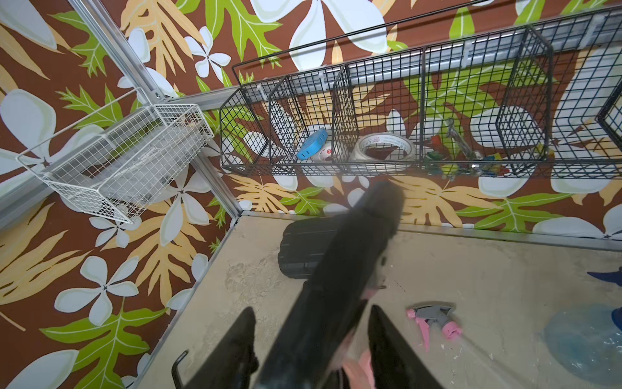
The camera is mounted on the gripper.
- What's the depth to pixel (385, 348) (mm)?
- It's about 74 millimeters away.
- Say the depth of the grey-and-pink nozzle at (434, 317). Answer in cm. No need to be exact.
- The camera is 42 centimeters from the grey-and-pink nozzle at (434, 317).
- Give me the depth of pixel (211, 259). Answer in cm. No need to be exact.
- Around 76 centimeters.
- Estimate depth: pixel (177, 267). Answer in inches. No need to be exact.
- 26 inches from the camera.
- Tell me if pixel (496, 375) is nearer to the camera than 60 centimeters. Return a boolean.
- true
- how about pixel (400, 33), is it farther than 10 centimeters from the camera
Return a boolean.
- true
